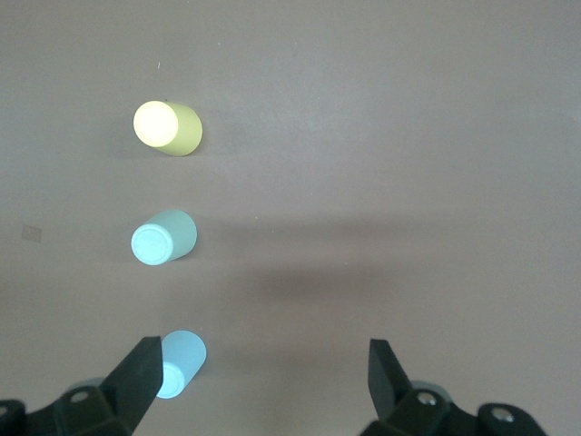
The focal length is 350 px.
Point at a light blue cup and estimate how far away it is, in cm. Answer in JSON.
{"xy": [182, 360], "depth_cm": 50.9}
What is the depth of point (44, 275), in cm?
55.5
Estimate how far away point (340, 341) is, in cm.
56.5
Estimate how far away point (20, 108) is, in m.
0.517
